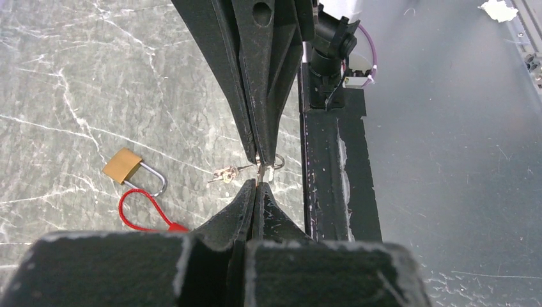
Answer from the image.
Is the padlock at pixel x=123, y=165 located at the right of the gripper, in this picture? True or false? false
How far forward must the end effector still travel before its fingertips come level with the padlock at pixel x=123, y=165? 0.210 m
